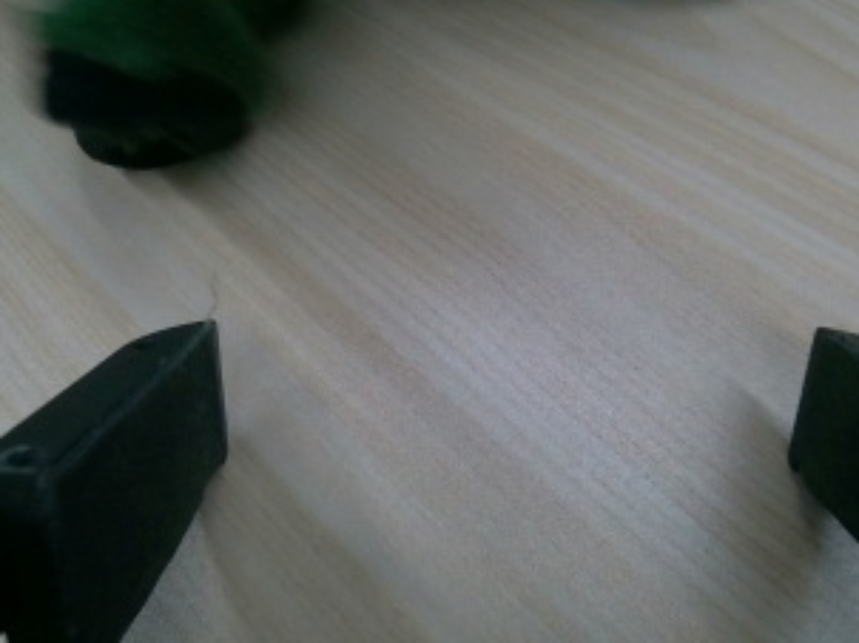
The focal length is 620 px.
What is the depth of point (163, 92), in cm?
11.0
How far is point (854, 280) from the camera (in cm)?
11.3
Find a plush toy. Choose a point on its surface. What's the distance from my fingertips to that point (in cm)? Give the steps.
Where the fingertips would meet: at (494, 337), depth ≈ 11.2 cm
Plush toy: at (160, 27), depth ≈ 10.4 cm
Forward = object depth - fingertip depth = 10.4 - 11.2 = -0.8 cm
Right of the fingertips ≈ -5.7 cm
Down from the fingertips ≈ -5.3 cm
Straight-line distance = √(forward² + right² + down²) = √((-0.8)² + (-5.7)² + (-5.3)²) = 7.8 cm
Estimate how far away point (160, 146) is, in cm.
12.2
